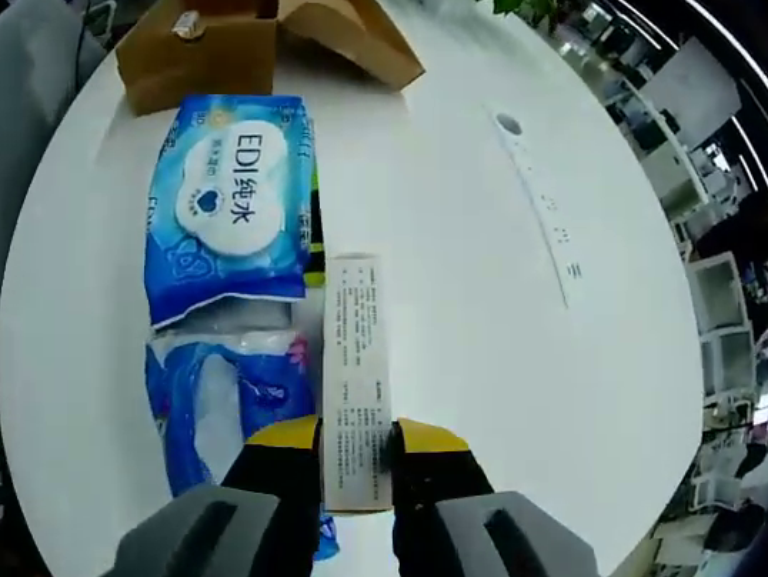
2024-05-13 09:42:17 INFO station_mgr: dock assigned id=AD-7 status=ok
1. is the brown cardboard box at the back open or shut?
It's open, with a flap folded out to the side.
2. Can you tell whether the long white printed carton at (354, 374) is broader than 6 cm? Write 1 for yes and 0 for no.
0
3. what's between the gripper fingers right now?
A slim white carton with printed text is between the fingers.
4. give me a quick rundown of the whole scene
A gripper with yellow-and-black fingers is working over a white table that has blue plastic packs, a slim white printed carton and a brown cardboard box on it. The right half of the tabletop is mostly clear. An office-like area with white furniture and ceiling lights shows in the background on the right.
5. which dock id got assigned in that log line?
The assigned dock id is AD-7.
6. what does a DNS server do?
It translates domain names into IP addresses so computers can find each other on a network.
